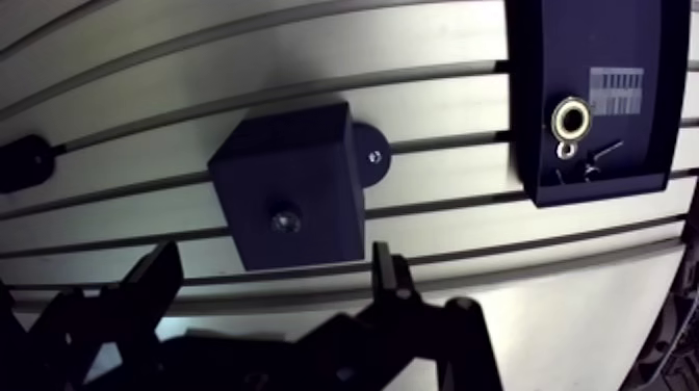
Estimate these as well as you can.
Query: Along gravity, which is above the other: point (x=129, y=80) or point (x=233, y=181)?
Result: It's point (x=233, y=181).
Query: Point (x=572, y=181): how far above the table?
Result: It's 1.8 cm up.
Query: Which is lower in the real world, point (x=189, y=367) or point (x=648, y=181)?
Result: It's point (x=648, y=181).
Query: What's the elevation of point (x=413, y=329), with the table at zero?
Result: It's 17.0 cm up.
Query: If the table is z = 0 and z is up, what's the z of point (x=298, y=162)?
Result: It's 7.0 cm up.
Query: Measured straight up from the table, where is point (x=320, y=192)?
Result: It's 7.0 cm up.
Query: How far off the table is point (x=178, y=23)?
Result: Its height is 0.0 cm.
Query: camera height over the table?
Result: It's 25.3 cm up.
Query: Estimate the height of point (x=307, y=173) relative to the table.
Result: Its height is 7.0 cm.
